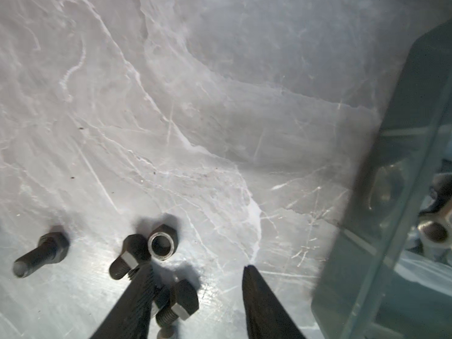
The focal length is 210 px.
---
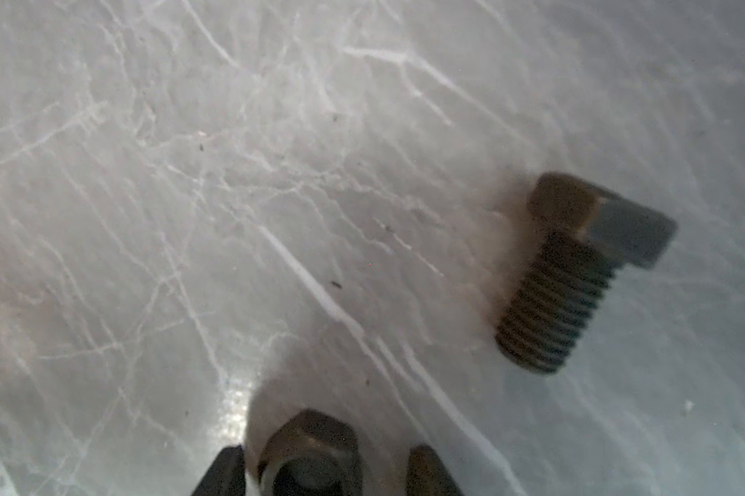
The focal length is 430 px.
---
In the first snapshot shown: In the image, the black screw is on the left.
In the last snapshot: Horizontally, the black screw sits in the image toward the right.
